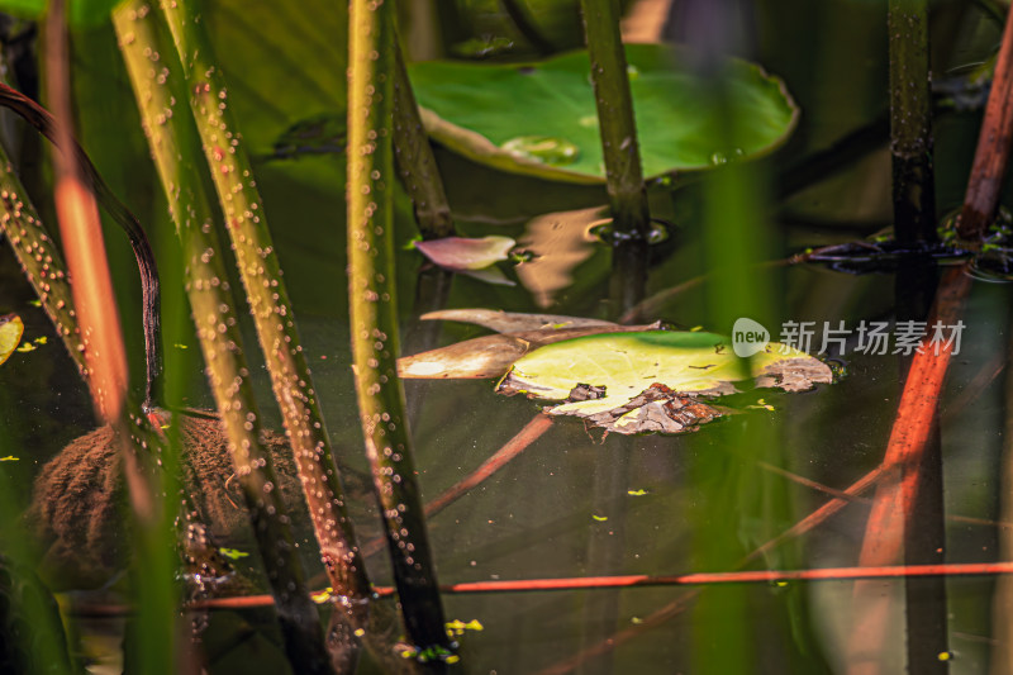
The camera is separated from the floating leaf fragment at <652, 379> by 18.5 inches.
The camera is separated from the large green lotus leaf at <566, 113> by 28.1 inches.
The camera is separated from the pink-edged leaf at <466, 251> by 23.5 inches.
